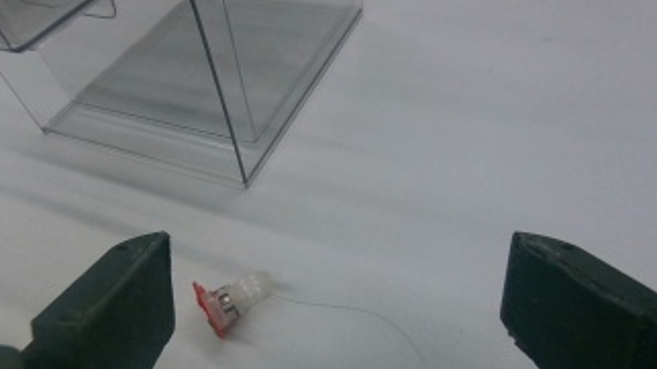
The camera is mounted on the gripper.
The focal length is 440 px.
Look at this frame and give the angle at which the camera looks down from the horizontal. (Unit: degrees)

46

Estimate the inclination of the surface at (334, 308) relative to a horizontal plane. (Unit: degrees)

0

